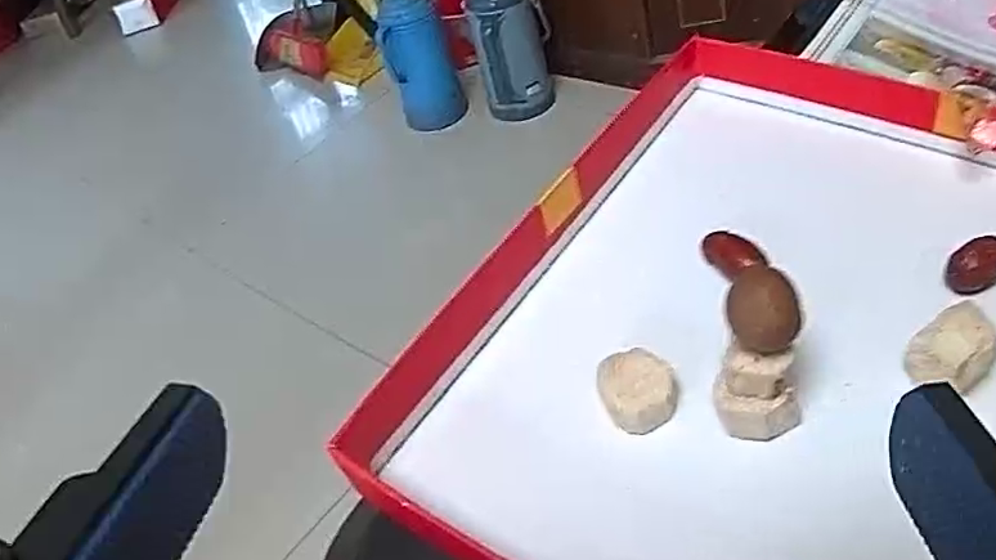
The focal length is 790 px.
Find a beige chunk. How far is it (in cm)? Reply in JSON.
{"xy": [637, 385], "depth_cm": 24.6}
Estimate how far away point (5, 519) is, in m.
1.110
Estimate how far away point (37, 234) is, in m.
1.840
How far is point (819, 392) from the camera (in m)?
0.247
